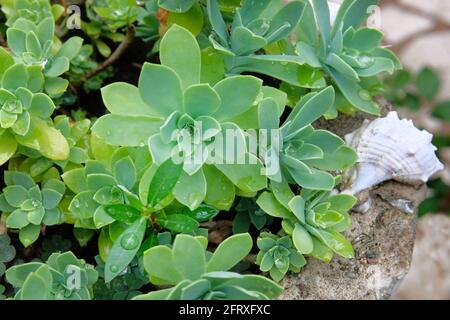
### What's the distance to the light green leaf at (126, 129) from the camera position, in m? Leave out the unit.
0.698

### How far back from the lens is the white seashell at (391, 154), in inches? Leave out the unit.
30.7

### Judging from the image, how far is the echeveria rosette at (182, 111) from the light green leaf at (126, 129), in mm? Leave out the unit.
44

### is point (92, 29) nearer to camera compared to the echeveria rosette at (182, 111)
Nope.

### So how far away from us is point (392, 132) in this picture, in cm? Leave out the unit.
78.7

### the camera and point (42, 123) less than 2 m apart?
Yep.

